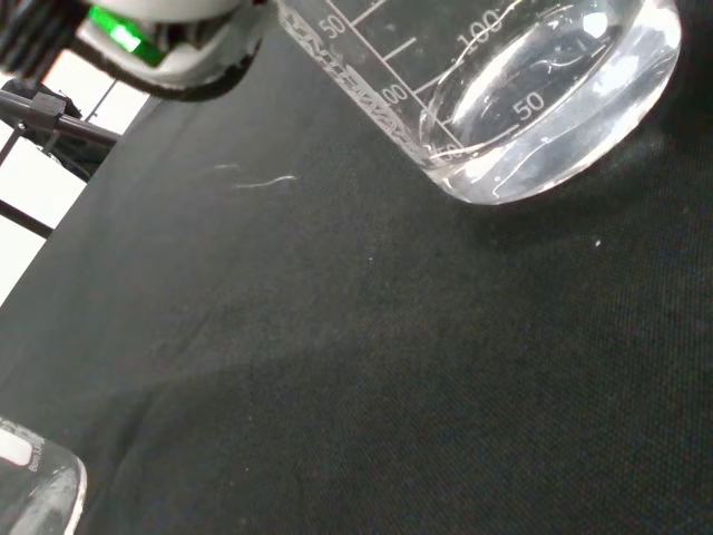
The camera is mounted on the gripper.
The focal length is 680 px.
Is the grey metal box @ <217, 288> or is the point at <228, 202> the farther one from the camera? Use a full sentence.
I can't answer that: there isn't a grey metal box in the photo.
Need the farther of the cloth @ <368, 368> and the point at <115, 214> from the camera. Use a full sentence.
Of the cloth @ <368, 368> and the point at <115, 214>, the more remote from the camera is the point at <115, 214>.
